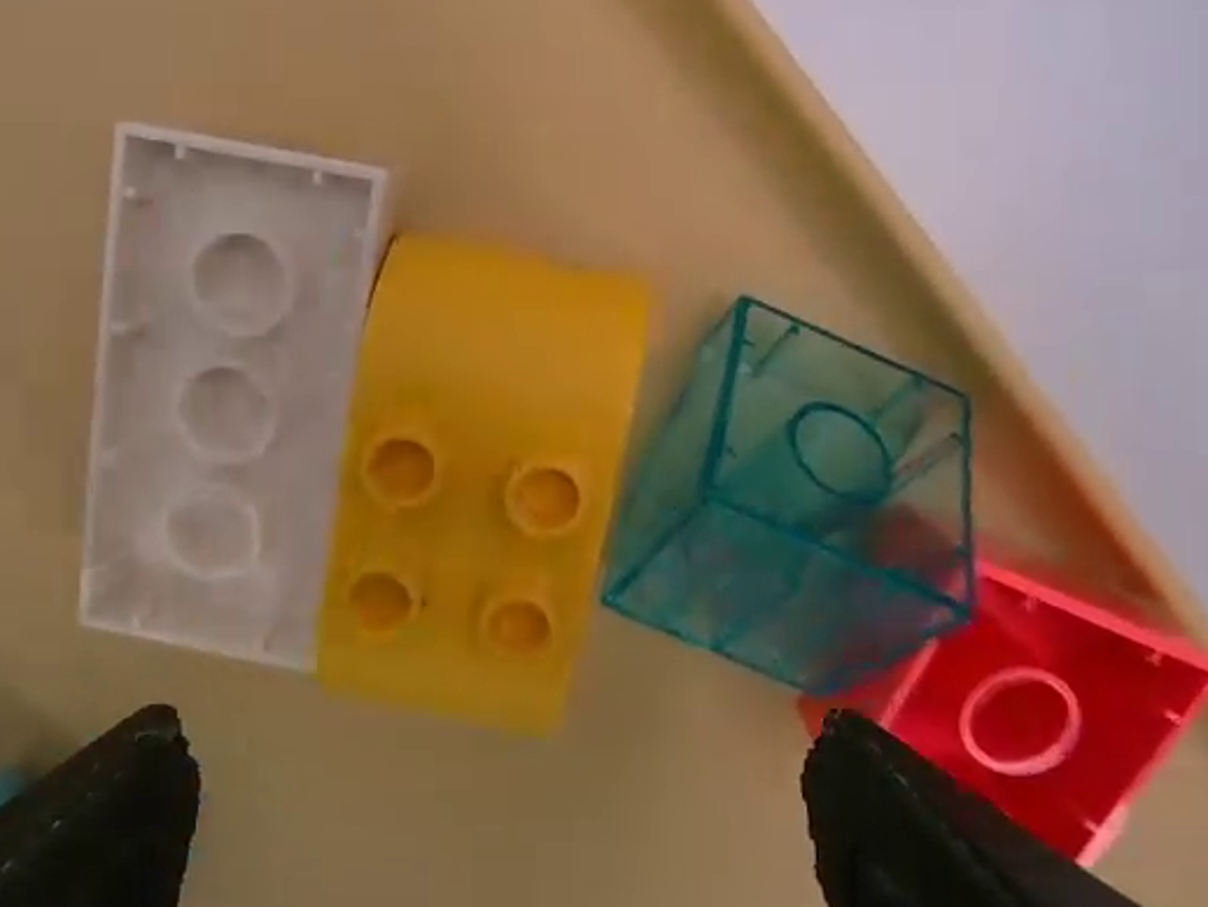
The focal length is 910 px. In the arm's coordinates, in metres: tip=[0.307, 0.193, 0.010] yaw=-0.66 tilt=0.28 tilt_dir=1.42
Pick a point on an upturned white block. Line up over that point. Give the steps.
Upturned white block: at (229, 397)
Where the gripper would land: (512, 691)
Gap right in the image ≈ -0.035 m
Gap up in the image ≈ 0.034 m
Image right, in the arm's axes = (cos(yaw), sin(yaw)) = (cos(-0.66), sin(-0.66)) = (0.790, -0.613)
Image up, in the arm's axes = (-sin(yaw), cos(yaw)) = (0.613, 0.790)
Move = gap right × image right + gap up × image up = -0.035 × (0.790, -0.613) + 0.034 × (0.613, 0.790) = (-0.007, 0.048) m
New position = tip + move = (0.307, 0.193) + (-0.007, 0.048) = (0.300, 0.241) m
Distance to move = √((-0.007)² + 0.048²) = 0.049 m
Lined up already (within 0.02 m)? 0.049 ≥ 0.02, so no
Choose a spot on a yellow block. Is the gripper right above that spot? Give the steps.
Yellow block: at (479, 488)
Where the gripper would land: (512, 691)
Gap right in the image ≈ -0.003 m
Gap up in the image ≈ 0.025 m
Image right, in the arm's axes = (cos(yaw), sin(yaw)) = (cos(-0.66), sin(-0.66)) = (0.790, -0.613)
Image up, in the arm's axes = (-sin(yaw), cos(yaw)) = (0.613, 0.790)
Move = gap right × image right + gap up × image up = -0.003 × (0.790, -0.613) + 0.025 × (0.613, 0.790) = (0.013, 0.022) m
New position = tip + move = (0.307, 0.193) + (0.013, 0.022) = (0.320, 0.215) m
Distance to move = √(0.013² + 0.022²) = 0.026 m
Lined up (within 0.02 m)? 0.026 ≥ 0.02, so no
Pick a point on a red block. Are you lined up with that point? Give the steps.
Red block: at (1036, 712)
Where the gripper would land: (512, 691)
Gap right in the image ≈ 0.061 m
Gap up in the image ≈ -0.002 m
Image right, in the arm's axes = (cos(yaw), sin(yaw)) = (cos(-0.66), sin(-0.66)) = (0.790, -0.613)
Image up, in the arm's axes = (-sin(yaw), cos(yaw)) = (0.613, 0.790)
Move = gap right × image right + gap up × image up = 0.061 × (0.790, -0.613) + (-0.002) × (0.613, 0.790) = (0.047, -0.039) m
New position = tip + move = (0.307, 0.193) + (0.047, -0.039) = (0.354, 0.154) m
Distance to move = √(0.047² + (-0.039)²) = 0.061 m
Lined up (within 0.02 m)? 0.061 ≥ 0.02, so no
